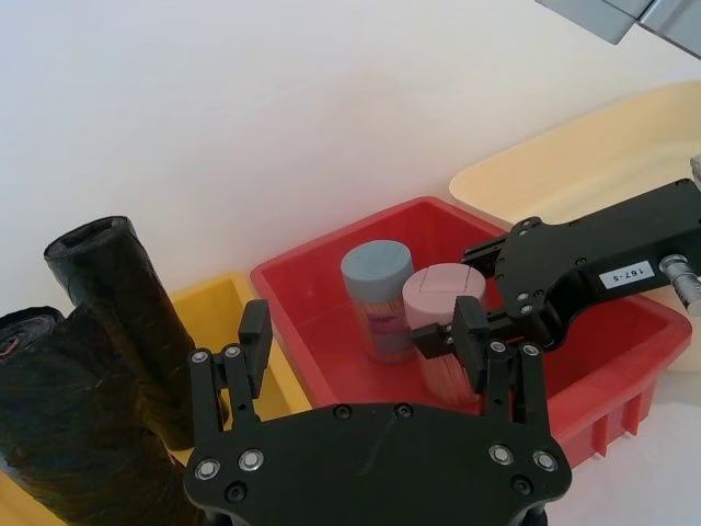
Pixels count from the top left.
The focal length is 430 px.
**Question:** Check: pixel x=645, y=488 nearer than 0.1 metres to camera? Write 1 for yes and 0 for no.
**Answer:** 0

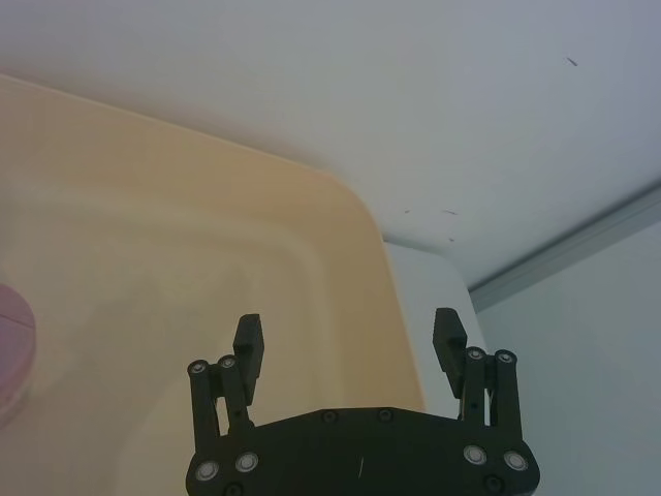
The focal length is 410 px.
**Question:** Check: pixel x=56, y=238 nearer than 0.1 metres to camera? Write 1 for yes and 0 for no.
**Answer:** 0

